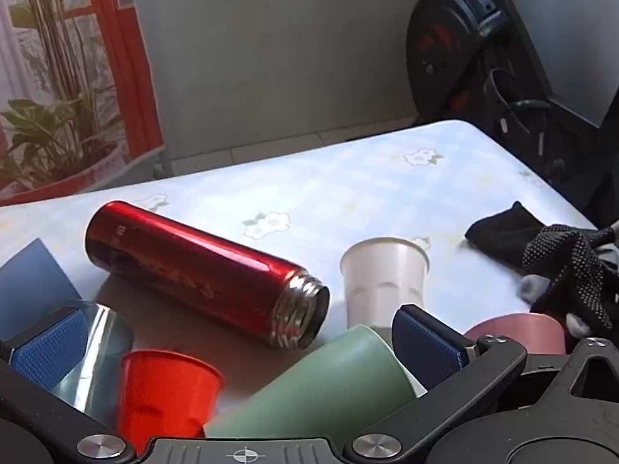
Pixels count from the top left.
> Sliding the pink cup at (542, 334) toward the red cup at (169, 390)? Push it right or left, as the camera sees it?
left
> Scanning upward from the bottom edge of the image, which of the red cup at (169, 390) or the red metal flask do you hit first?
the red cup
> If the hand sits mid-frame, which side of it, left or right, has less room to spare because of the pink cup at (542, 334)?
right
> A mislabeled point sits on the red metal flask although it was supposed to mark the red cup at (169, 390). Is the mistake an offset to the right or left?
right
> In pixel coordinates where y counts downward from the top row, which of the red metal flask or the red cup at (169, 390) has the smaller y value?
the red metal flask
